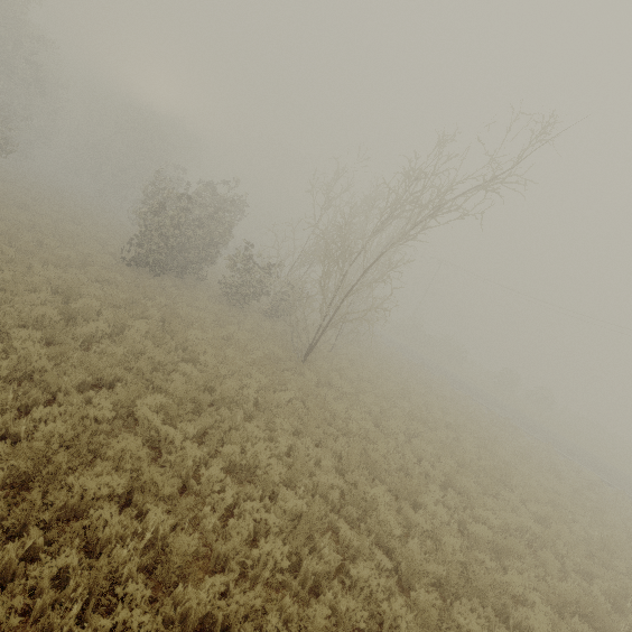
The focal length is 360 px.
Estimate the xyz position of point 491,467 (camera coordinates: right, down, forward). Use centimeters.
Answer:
(626, 539, 1309)

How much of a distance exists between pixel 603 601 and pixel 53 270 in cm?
1919

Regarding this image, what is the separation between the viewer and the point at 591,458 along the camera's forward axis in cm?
2422

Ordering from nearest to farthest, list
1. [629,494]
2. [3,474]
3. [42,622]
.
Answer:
1. [42,622]
2. [3,474]
3. [629,494]

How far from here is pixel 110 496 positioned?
5732mm

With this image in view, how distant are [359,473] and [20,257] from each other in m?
14.1

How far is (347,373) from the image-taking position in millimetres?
17814

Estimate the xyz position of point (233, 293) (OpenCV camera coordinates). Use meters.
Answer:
(-4.60, -1.32, 19.88)

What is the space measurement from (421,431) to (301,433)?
7.03 meters

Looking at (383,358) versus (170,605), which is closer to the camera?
(170,605)

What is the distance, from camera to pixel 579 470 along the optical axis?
19453 millimetres

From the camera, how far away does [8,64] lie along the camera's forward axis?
1008 inches

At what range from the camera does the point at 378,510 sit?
26.3 ft

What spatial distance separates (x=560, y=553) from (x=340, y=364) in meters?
10.6

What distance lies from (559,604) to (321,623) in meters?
6.34

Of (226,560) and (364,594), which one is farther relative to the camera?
(364,594)

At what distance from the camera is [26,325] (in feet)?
30.1

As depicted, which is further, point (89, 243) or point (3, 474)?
point (89, 243)

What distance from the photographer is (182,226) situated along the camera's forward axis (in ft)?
63.0

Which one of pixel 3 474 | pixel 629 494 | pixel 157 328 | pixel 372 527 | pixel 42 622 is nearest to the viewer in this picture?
pixel 42 622
